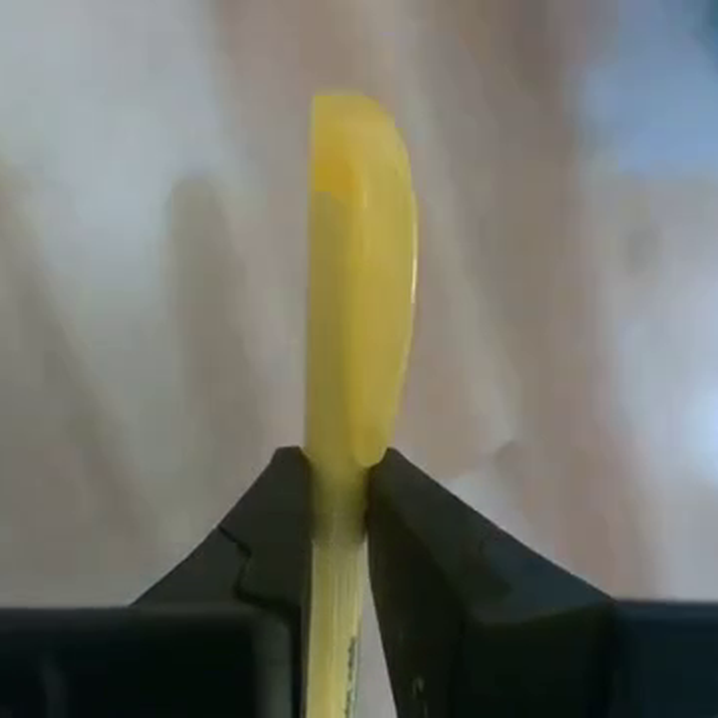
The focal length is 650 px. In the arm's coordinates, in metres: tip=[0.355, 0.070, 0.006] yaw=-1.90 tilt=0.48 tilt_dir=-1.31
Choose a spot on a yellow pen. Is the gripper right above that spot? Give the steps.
Yellow pen: at (358, 280)
Spot straight below the gripper: (279, 448)
Offset right in the picture: about -0.002 m
Offset up in the picture: about 0.032 m
Picture right, in the arm's axes = (cos(yaw), sin(yaw)) = (cos(-1.90), sin(-1.90)) = (-0.323, -0.946)
Picture up, in the arm's axes = (-sin(yaw), cos(yaw)) = (0.946, -0.323)
Move = offset right * picture right + offset up * picture up = -0.002 * (-0.323, -0.946) + 0.032 * (0.946, -0.323) = (0.031, -0.008) m
New position = tip + move = (0.355, 0.070) + (0.031, -0.008) = (0.386, 0.062) m
Distance to move = sqrt(0.031^2 + (-0.008)^2) = 0.032 m
Lined up (within 0.02 m)? 0.032 >= 0.02, so no
